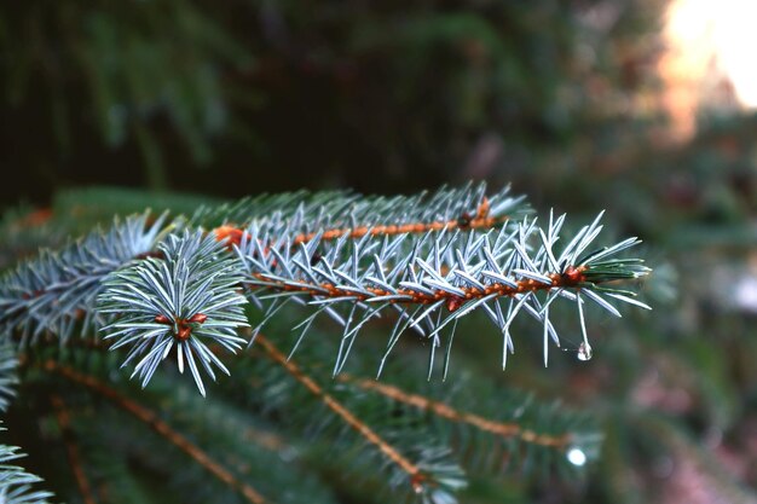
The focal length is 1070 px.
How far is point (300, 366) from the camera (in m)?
0.381
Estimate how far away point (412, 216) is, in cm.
34.8
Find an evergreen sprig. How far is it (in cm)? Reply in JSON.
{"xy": [438, 279], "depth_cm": 28.2}
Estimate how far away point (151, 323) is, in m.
0.282
